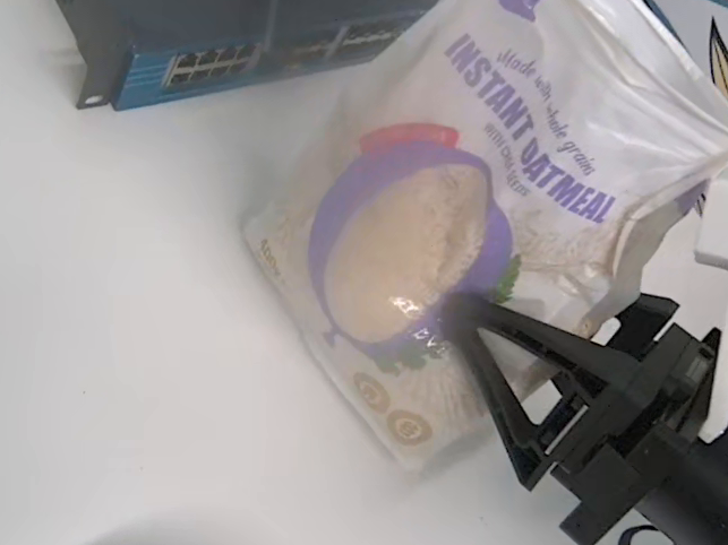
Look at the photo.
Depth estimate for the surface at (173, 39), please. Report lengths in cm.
Maybe 40.1 cm.
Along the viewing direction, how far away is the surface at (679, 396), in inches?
Maybe 12.3 in.
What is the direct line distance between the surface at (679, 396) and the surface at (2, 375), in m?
It comes to 0.276 m.
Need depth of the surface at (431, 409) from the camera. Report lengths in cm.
It's roughly 38.2 cm from the lens.
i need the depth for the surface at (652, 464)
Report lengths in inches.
I'd estimate 12.2 in.
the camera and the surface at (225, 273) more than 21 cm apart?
yes
